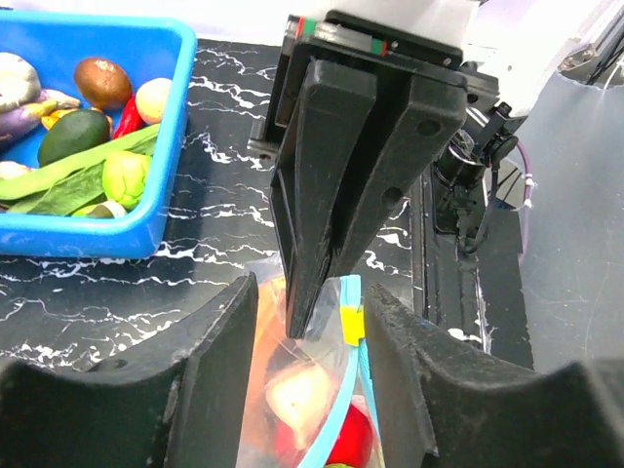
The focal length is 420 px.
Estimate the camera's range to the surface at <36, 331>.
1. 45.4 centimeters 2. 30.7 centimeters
1.

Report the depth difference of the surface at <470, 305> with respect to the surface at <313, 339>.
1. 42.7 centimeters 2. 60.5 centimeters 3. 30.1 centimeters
3.

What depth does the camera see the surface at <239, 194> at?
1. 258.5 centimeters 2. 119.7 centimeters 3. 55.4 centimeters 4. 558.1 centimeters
3.

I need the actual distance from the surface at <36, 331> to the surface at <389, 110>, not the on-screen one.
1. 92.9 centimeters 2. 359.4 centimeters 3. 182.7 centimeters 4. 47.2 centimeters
4.

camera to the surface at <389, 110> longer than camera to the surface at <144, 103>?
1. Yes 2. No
2.

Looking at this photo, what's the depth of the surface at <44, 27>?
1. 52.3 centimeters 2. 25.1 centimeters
1.

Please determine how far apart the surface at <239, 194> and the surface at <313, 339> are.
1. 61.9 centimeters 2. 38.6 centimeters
2.

